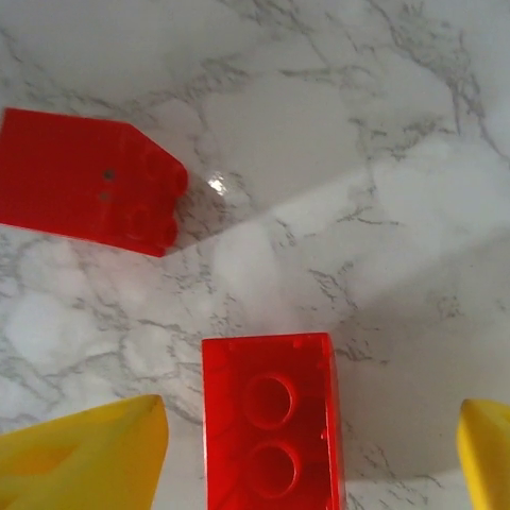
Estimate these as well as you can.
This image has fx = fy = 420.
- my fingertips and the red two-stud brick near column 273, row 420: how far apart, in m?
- 0.013 m
